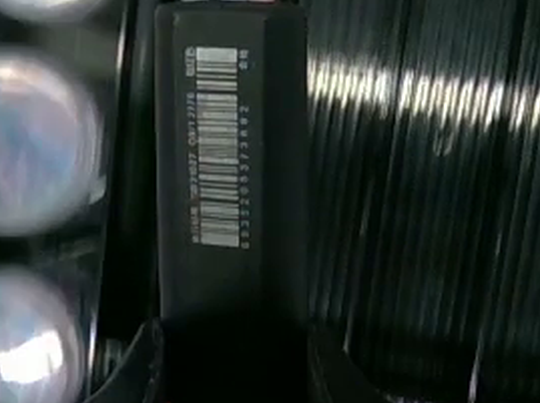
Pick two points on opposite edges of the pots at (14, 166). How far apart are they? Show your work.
Physical size ≈ 6.4 cm
Endpoints: (14, 49), (14, 237)
Size in pixels = 237 - 49 = 188 px
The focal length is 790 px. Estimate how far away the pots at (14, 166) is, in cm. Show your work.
Distance from the camera = focal length · physical size / size in pixels = 790 · 6.4 / 188 = 26.9 cm
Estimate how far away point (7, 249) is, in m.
0.300
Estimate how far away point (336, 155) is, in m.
0.281
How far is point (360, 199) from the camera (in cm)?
28.2
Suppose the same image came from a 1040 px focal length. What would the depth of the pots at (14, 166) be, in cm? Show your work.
Distance from the camera = focal length · physical size / size in pixels = 1040 · 6.4 / 188 = 35.4 cm
